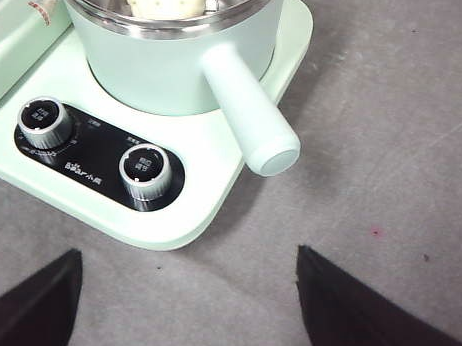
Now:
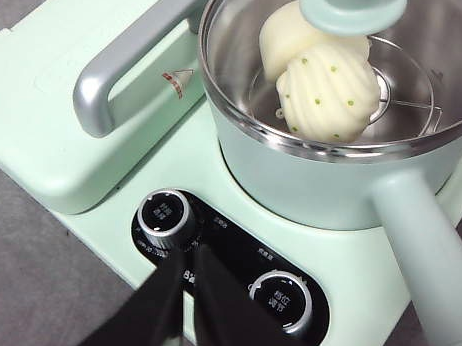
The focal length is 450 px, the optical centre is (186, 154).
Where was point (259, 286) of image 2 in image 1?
[127, 157]
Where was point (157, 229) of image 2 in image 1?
[37, 129]
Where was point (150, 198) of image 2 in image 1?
[28, 105]
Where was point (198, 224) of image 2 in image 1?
[75, 126]
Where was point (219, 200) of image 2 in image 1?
[91, 106]
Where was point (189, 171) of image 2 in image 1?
[63, 87]
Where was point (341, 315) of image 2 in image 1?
[193, 170]
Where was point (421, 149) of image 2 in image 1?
[231, 21]
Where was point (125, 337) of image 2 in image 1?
on the gripper
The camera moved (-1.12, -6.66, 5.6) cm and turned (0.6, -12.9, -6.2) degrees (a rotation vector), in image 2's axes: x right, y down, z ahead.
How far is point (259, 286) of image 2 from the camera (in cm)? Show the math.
Same point in image 1: (127, 157)
Lens distortion: small
Corrected for the turn = (127, 157) rotated by (-0.6, 12.9, 6.2) degrees = (228, 161)
Disparity in y = 161 - 286 = -125 px
Pixels from centre = 161 - 154 = 7 px
Depth = (focal length × move down - pixels from centre × move ahead) / disparity = (450 × (-6.66) - 7 × 5.6) / (-125) = (-2997 - 39.2) / (-125) = -3036.2 / (-125) = 24.3 cm
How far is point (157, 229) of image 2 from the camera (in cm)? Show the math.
Same point in image 1: (37, 129)
Lens distortion: small
Corrected for the turn = (37, 129) rotated by (-0.6, 12.9, 6.2) degrees = (146, 125)
Disparity in y = 125 - 229 = -104 px
Pixels from centre = 125 - 154 = -29 px
Depth = (focal length × move down - pixels from centre × move ahead) / disparity = (450 × (-6.66) - (-29) × 5.6) / (-104) = (-2997 - (-162.4)) / (-104) = -2834.6 / (-104) = 27.3 cm
